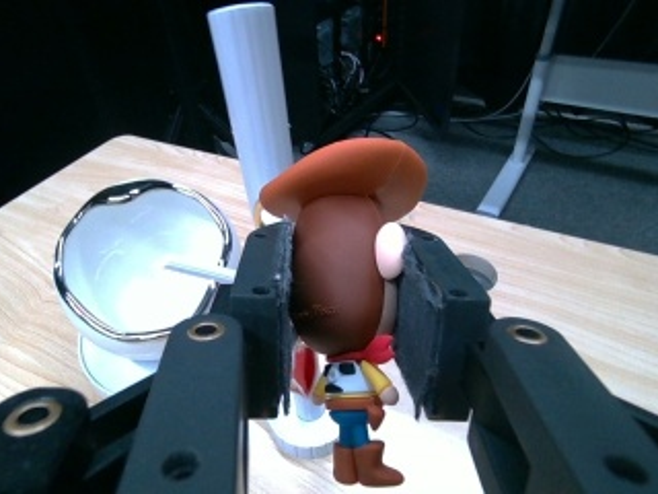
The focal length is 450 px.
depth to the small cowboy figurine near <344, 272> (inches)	3.8
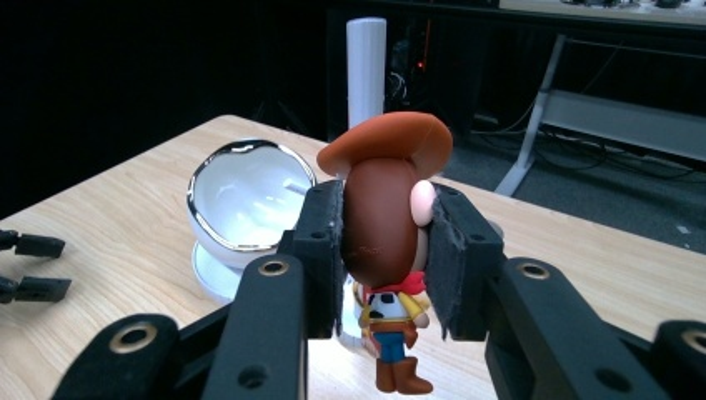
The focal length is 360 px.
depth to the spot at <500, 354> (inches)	2.8
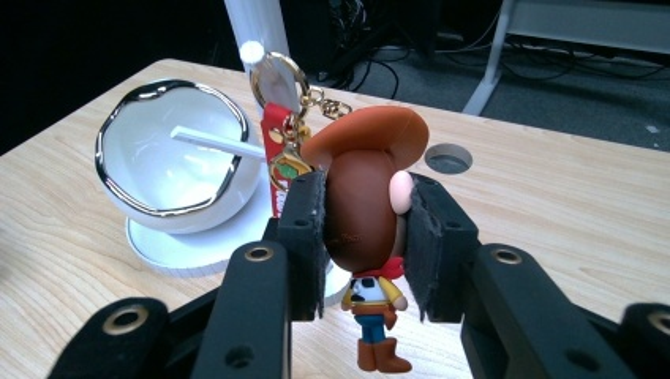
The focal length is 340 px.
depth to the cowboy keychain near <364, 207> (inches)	3.7
